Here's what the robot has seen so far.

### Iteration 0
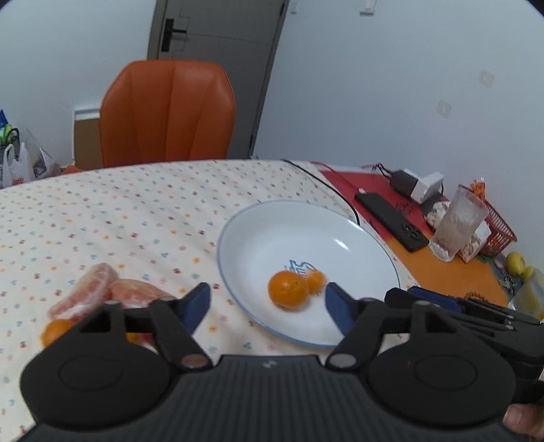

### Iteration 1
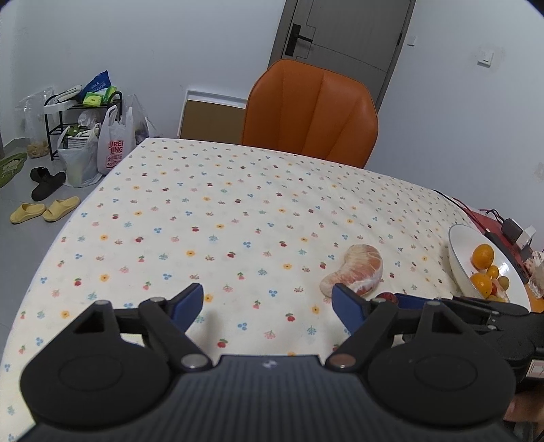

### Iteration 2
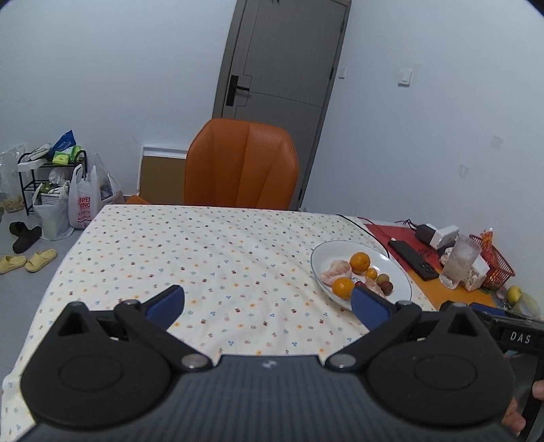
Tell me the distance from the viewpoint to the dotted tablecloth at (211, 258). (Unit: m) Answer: 0.449m, roughly.
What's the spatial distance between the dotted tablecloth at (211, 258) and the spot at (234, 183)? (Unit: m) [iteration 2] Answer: About 0.716m, straight-line.
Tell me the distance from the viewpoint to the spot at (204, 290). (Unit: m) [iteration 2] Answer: Depth: 0.378m.
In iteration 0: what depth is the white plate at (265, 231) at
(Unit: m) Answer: Looks like 0.313m.
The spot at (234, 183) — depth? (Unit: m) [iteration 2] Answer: Its depth is about 1.116m.
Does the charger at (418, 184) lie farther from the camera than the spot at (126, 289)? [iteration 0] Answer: Yes
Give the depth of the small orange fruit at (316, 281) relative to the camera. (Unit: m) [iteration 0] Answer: Its depth is about 0.261m.
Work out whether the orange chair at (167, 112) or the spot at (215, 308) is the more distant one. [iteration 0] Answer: My answer is the orange chair at (167, 112).
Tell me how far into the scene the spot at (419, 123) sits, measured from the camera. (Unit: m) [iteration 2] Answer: Estimated at 1.012m.
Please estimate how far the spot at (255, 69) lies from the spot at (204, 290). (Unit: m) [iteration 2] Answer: Somewhere around 1.764m.
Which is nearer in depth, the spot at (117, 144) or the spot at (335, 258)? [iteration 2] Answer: The spot at (335, 258), it seems.
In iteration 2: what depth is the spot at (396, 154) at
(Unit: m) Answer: About 1.189m from the camera.
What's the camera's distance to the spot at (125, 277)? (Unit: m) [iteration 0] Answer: Around 0.234m.
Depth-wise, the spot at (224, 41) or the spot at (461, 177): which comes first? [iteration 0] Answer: Should be the spot at (461, 177).
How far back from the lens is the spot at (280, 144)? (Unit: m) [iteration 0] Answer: Looks like 1.639m.
